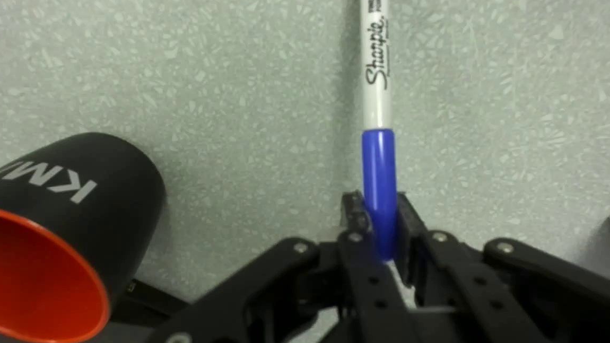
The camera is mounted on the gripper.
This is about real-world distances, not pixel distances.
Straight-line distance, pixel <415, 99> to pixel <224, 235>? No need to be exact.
Approximately 15cm.
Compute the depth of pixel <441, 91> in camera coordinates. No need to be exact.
About 20cm.
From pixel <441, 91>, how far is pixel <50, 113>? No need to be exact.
The distance is about 22cm.
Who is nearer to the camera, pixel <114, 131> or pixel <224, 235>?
The nearer one is pixel <114, 131>.
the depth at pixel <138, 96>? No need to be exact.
Depth: 21cm.
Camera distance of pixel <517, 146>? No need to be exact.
Somewhere near 21cm.
